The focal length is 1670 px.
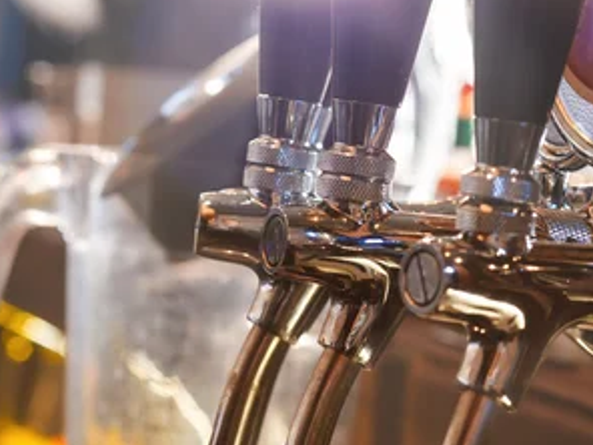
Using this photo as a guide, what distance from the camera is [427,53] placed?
1.03 metres

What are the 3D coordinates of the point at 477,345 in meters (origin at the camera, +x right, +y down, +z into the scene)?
(0.05, 0.03, 0.44)

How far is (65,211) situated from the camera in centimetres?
85

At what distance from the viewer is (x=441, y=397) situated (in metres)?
0.76

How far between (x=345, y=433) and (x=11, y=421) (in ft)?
4.95

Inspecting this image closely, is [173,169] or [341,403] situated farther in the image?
[173,169]

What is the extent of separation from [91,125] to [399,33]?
114 centimetres

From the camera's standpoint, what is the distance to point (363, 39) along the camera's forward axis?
0.48 meters

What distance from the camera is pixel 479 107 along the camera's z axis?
441mm

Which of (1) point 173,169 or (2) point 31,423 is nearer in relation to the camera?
(1) point 173,169

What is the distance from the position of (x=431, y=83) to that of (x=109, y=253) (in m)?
0.26

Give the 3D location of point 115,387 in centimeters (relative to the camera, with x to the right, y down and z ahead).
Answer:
(-9, 8, 82)

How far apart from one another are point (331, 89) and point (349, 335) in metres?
0.08

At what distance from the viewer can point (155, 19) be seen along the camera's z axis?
177 centimetres

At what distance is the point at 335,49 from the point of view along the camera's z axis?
19.2 inches

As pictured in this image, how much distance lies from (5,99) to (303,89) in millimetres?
4784

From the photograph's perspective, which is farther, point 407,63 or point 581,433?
point 581,433

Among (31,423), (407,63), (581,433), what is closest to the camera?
(407,63)

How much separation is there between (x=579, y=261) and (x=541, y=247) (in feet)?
0.04

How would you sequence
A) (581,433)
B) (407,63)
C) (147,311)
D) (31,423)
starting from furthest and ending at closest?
(31,423) > (147,311) > (581,433) > (407,63)

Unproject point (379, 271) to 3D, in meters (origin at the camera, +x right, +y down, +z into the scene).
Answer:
(0.02, 0.01, 0.49)

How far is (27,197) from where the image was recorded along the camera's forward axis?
0.86m

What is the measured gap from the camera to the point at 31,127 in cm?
298
